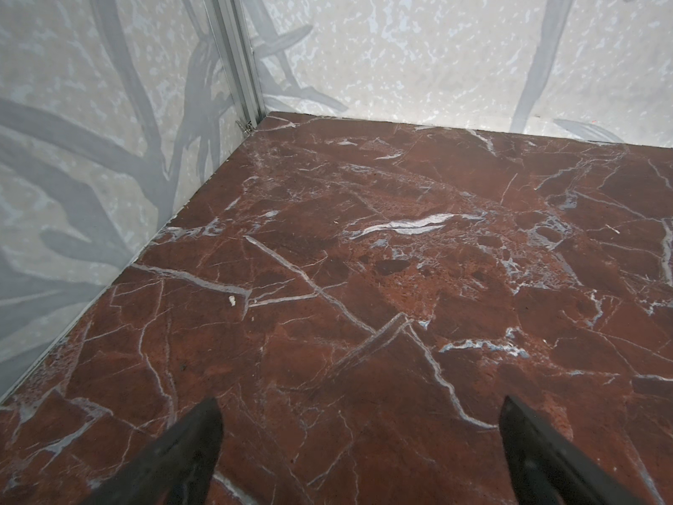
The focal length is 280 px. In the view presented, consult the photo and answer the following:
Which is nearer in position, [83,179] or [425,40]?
[83,179]

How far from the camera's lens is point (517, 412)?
79 millimetres

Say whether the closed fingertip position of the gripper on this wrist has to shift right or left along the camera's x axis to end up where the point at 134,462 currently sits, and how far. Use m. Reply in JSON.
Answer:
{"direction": "left", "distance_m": 0.056}

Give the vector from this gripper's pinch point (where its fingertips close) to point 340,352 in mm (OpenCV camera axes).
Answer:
(-4, 9, 88)

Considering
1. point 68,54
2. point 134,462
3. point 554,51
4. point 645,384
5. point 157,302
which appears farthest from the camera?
point 554,51

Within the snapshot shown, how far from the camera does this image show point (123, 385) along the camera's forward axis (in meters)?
0.182

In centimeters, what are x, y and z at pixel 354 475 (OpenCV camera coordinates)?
(1.0, 10.4, 14.2)

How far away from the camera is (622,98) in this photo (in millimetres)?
320

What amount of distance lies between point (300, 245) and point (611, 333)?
232mm

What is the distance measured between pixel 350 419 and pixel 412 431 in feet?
0.113

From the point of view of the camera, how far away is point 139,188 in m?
0.317

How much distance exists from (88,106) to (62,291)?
0.150m

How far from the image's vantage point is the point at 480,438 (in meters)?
0.145

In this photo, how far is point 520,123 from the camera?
37.0 centimetres

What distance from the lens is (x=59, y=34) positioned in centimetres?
23.6

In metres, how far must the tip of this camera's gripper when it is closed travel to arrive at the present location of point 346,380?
0.080

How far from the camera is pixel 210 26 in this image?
0.368m

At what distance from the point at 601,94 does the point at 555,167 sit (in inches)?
5.21

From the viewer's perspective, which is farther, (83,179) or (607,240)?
(83,179)

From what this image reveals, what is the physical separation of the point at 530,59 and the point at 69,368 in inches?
20.08

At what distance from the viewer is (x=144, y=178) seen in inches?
12.61

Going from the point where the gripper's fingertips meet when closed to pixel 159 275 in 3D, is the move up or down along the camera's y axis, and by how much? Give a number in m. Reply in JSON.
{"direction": "up", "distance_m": 0.034}

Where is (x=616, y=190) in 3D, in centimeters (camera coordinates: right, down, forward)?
(28.4, -5.9, 26.3)

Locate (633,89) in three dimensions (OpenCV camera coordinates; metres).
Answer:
(0.359, -0.184, 0.310)

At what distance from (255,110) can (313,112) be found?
0.286 feet

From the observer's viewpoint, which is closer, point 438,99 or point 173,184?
point 173,184

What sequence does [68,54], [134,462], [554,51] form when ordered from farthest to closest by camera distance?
[554,51]
[68,54]
[134,462]
